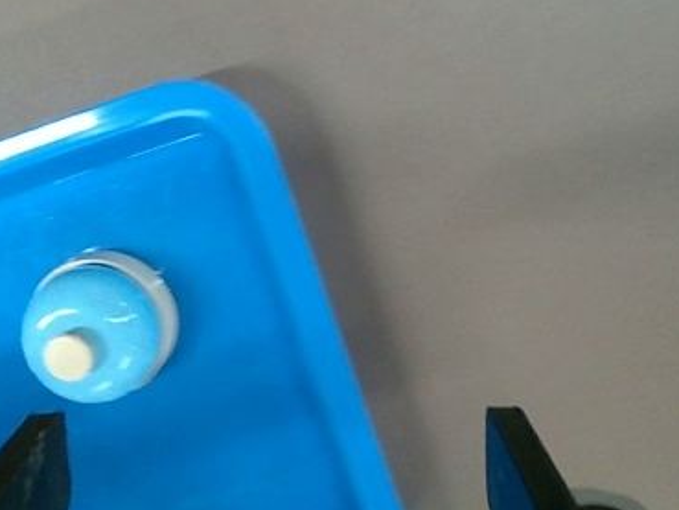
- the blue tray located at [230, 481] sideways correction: Left by 30 millimeters
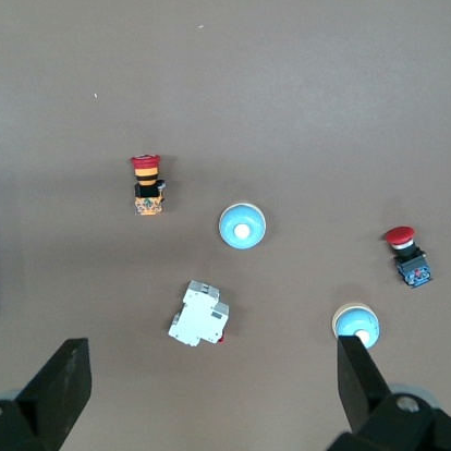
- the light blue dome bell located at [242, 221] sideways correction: Right by 16 millimeters
